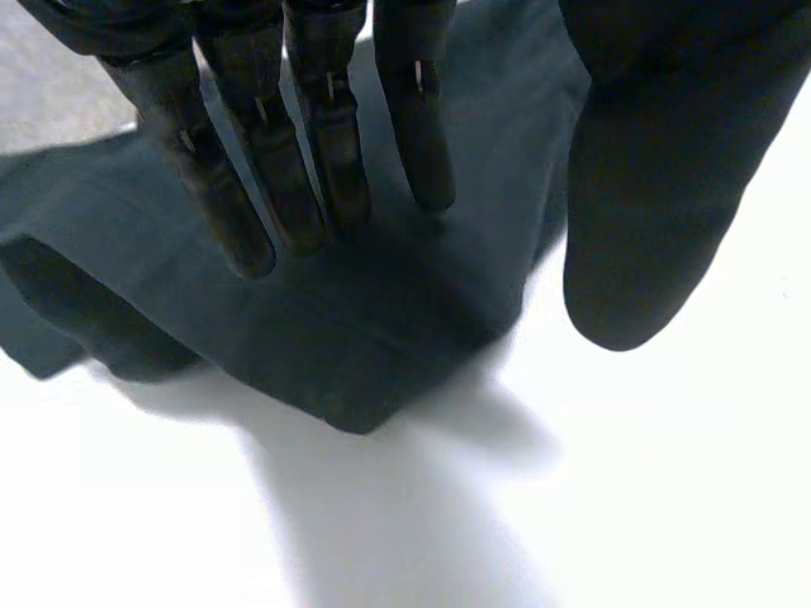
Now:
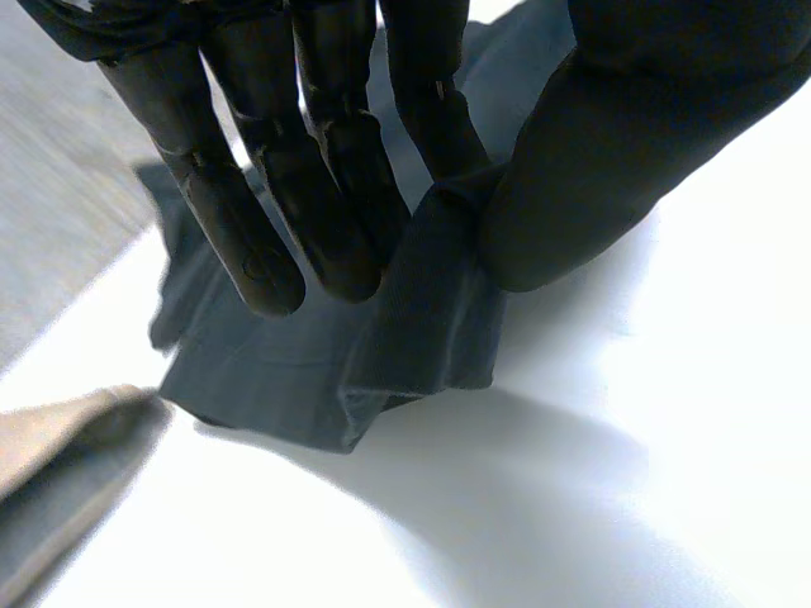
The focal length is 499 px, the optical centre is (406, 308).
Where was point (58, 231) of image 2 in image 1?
[86, 76]
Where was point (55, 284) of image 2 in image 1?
[69, 125]
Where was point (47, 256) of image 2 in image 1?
[69, 96]
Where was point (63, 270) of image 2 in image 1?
[81, 115]
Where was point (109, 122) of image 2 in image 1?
out of view
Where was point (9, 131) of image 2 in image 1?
out of view
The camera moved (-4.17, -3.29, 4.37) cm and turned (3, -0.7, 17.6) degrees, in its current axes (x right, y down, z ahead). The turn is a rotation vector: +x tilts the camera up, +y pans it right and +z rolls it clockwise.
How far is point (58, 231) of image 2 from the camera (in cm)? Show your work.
In image 1: (86, 76)
Lens distortion: small
Without the rotation = (86, 76) rotated by (-3, 0.7, -17.6) degrees = (50, 211)
Parallax in y = 211 - 231 = -20 px
Pixels from centre = 211 - 308 = -97 px
Depth = (focal length * move down - pixels from centre * move ahead) / parallax = (499 * (-3.29) - (-97) * 4.37) / (-20) = (-1641.71 - (-423.89)) / (-20) = -1217.82 / (-20) = 60.9 cm
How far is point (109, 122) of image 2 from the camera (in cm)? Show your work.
In image 1: out of view, so can't triangulate
Depth ~ 63.1 cm
